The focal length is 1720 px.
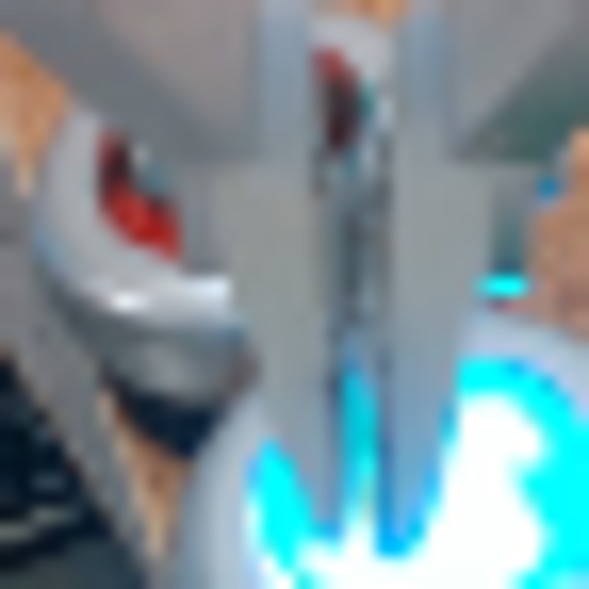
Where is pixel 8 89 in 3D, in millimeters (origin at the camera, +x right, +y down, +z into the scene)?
(-54, -38, 336)

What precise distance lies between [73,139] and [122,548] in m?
1.468

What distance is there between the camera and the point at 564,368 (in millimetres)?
217

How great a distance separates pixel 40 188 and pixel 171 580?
0.235ft

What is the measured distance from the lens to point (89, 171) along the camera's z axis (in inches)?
10.12

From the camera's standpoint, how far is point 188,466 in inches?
10.58

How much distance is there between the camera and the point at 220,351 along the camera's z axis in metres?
0.245

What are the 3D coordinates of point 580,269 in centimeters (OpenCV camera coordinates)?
(4.6, -0.4, 27.5)

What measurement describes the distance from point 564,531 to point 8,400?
4.967 ft

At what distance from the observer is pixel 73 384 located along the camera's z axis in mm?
1271

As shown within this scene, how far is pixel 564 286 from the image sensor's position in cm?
27.4

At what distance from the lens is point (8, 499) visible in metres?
1.660

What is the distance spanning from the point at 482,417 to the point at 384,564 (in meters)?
0.023

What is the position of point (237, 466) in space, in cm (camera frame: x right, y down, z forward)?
(-0.7, 2.2, 21.8)

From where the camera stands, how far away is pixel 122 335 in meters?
0.250

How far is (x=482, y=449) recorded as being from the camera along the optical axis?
20.4 centimetres
